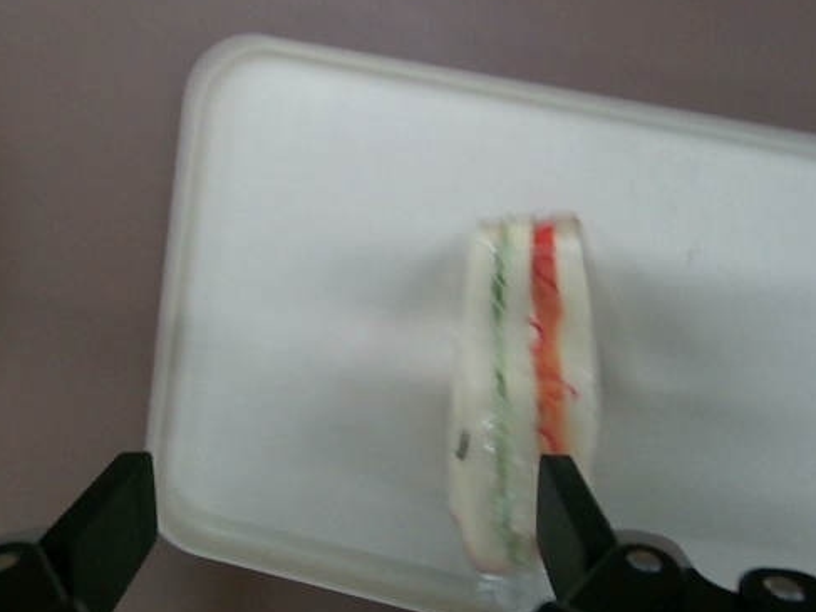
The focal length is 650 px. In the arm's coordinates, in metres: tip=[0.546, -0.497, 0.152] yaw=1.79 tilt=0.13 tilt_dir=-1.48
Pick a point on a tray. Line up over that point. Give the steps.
Tray: at (758, 259)
Going straight down, the gripper lands at: (414, 315)
Gap right in the image ≈ 0.157 m
Gap up in the image ≈ 0.029 m
Image right, in the arm's axes = (cos(yaw), sin(yaw)) = (cos(1.79), sin(1.79)) = (-0.217, 0.976)
Image up, in the arm's axes = (-sin(yaw), cos(yaw)) = (-0.976, -0.217)
Move = gap right × image right + gap up × image up = 0.157 × (-0.217, 0.976) + 0.029 × (-0.976, -0.217) = (-0.062, 0.147) m
Target = tip + move = (0.546, -0.497) + (-0.062, 0.147) = (0.484, -0.350) m
Distance to move = √((-0.062)² + 0.147²) = 0.160 m
Lined up before the move (within 0.02 m)? 0.160 ≥ 0.02, so no
